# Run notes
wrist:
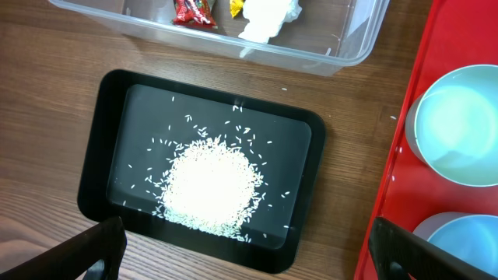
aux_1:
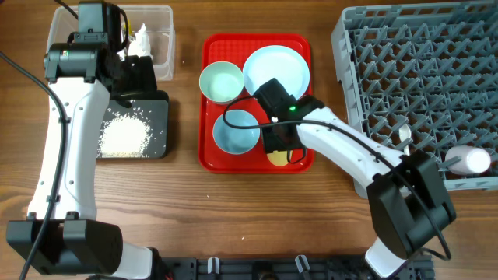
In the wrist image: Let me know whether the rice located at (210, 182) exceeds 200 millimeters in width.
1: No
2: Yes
1

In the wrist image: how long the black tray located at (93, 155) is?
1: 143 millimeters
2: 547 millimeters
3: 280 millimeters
3

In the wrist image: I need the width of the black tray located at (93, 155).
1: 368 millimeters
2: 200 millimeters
2

